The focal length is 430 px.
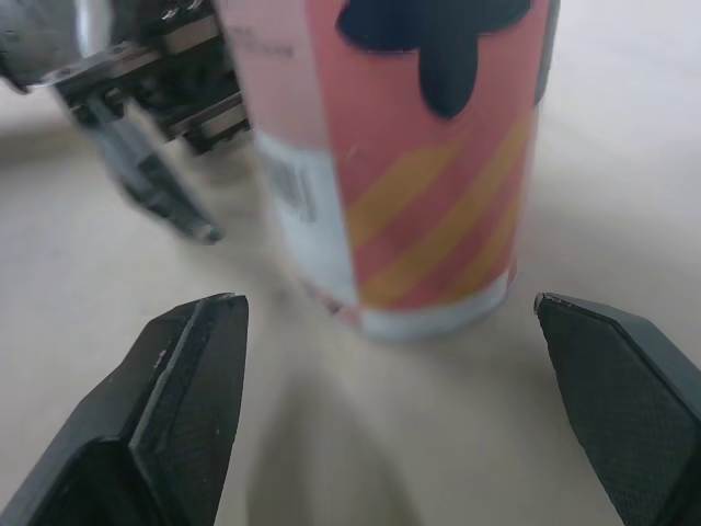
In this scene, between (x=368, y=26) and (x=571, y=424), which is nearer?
(x=368, y=26)

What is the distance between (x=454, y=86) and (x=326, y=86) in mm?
21

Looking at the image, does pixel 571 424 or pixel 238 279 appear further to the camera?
pixel 238 279

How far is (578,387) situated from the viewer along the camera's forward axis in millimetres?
83

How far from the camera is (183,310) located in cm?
7.7

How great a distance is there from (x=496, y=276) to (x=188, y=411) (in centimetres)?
7.7

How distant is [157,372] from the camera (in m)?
0.063

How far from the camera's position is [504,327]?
110 millimetres

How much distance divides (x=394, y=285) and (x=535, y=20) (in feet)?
0.189

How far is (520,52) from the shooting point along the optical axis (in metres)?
0.072

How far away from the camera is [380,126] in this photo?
0.074 m

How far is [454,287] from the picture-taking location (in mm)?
102

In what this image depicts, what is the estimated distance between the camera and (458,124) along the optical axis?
0.075 metres

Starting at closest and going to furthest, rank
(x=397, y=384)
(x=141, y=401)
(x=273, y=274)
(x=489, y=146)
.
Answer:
1. (x=141, y=401)
2. (x=489, y=146)
3. (x=397, y=384)
4. (x=273, y=274)

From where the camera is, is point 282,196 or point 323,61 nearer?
point 323,61

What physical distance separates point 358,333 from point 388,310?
0.042ft

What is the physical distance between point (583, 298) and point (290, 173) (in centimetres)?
8.0

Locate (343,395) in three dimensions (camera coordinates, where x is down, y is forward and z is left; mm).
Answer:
(31, 102, 2)

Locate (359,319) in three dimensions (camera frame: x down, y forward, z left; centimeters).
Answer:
(1.4, 11.2, -0.2)

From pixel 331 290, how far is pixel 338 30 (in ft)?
0.203

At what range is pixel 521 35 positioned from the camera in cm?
7.0

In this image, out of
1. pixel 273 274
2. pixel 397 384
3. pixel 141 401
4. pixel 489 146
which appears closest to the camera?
pixel 141 401

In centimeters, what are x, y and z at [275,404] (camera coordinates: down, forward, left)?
(3.3, 10.2, 1.8)
